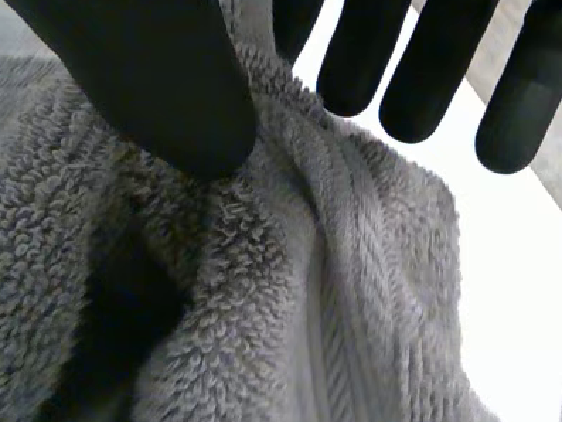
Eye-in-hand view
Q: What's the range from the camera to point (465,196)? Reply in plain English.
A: Point (465,196) appears at a camera distance of 46.4cm.
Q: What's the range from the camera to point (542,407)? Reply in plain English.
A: Point (542,407) appears at a camera distance of 35.5cm.
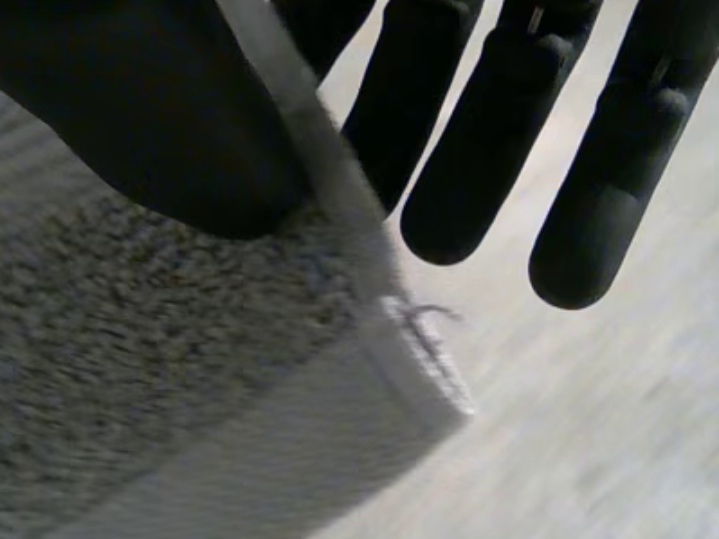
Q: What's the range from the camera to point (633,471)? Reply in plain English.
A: Point (633,471) appears at a camera distance of 67.9cm.
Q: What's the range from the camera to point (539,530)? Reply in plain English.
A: Point (539,530) appears at a camera distance of 61.6cm.
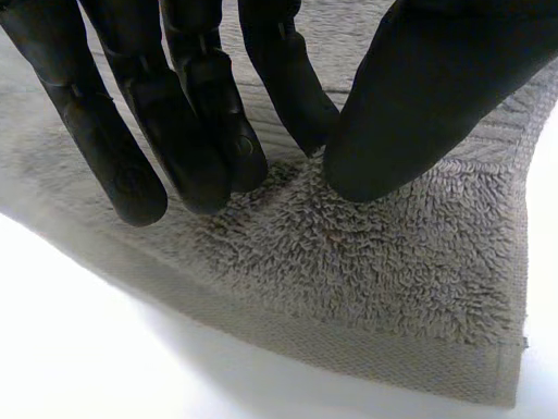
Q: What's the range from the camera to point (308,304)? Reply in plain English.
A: Point (308,304) appears at a camera distance of 16.3cm.
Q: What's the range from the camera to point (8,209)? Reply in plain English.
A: Point (8,209) appears at a camera distance of 21.3cm.
